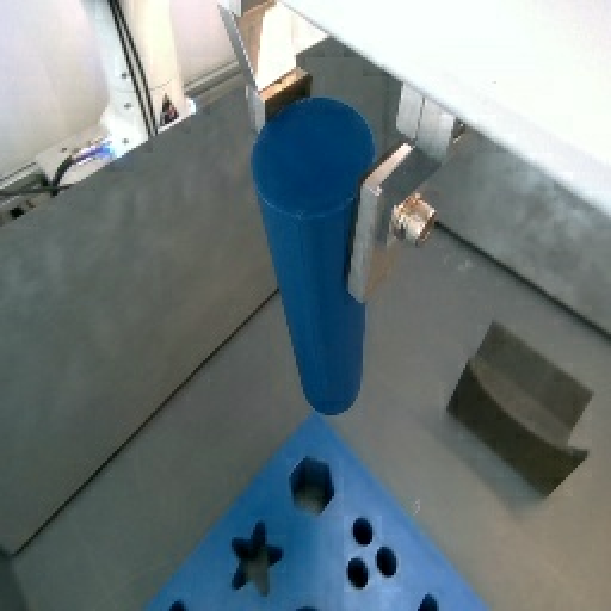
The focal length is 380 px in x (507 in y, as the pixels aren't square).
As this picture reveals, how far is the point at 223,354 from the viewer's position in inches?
19.17

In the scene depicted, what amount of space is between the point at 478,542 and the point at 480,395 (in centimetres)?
11.2

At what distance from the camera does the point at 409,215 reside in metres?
0.11

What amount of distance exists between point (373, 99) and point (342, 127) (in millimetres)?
577

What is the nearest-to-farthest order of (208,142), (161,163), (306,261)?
(306,261) → (161,163) → (208,142)

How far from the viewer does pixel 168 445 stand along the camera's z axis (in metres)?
0.42

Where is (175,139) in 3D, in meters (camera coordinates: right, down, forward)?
(-0.152, -0.156, 0.459)

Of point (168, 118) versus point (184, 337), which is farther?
point (168, 118)

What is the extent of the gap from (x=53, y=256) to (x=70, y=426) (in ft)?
0.44

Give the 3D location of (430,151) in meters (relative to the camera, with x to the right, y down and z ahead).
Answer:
(0.036, -0.032, 0.101)

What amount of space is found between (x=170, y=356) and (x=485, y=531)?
0.38m

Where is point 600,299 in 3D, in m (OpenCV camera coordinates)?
(0.412, -0.009, 0.505)

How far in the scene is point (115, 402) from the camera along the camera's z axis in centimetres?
41.4

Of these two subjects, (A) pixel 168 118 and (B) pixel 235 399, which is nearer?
(B) pixel 235 399

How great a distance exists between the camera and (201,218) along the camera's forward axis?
0.47 m

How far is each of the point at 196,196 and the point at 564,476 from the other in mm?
467

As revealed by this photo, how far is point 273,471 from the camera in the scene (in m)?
0.36

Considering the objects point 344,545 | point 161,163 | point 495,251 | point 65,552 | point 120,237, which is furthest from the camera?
point 495,251

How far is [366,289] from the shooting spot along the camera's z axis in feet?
0.43

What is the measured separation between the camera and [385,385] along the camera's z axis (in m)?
0.47

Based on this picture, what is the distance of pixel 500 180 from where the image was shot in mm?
572

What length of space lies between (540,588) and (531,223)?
372 millimetres

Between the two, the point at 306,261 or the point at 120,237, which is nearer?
the point at 306,261
